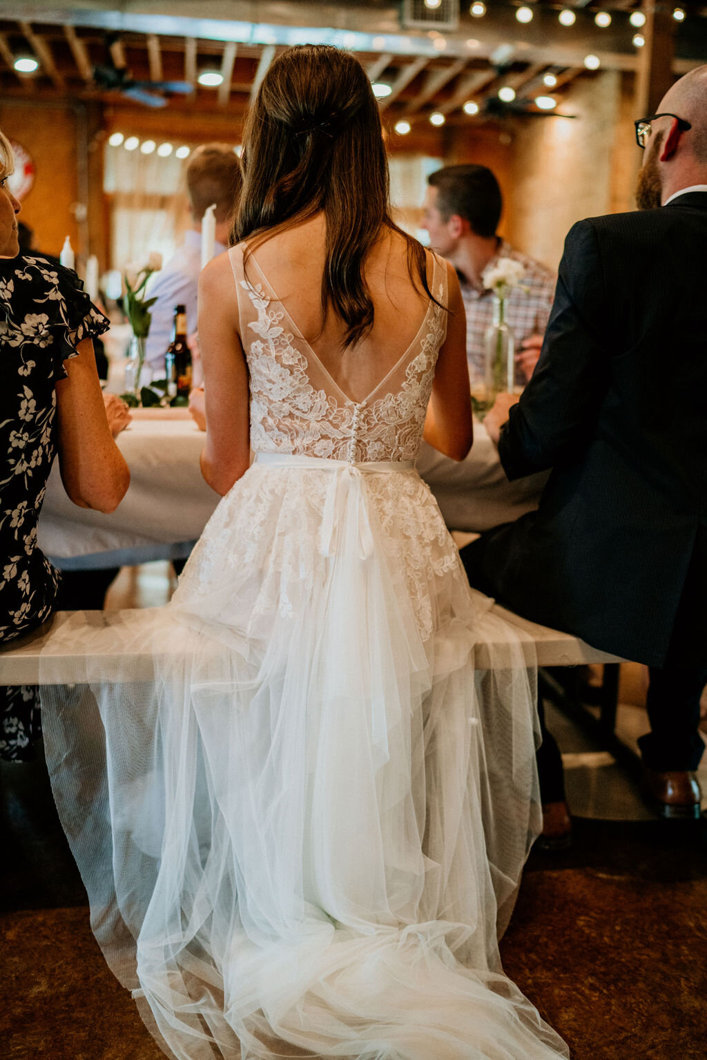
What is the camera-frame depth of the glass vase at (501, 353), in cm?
239.8
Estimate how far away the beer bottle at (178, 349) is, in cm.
238.1
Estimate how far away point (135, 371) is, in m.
2.385
